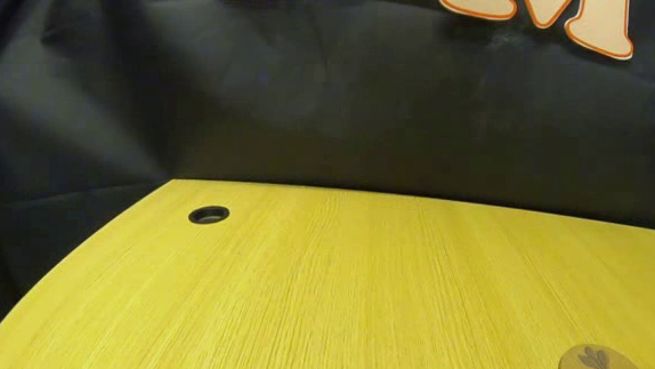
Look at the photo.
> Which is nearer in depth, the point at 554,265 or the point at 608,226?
the point at 554,265
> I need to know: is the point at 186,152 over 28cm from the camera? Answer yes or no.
yes
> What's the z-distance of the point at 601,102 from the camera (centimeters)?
roughly 46.9cm
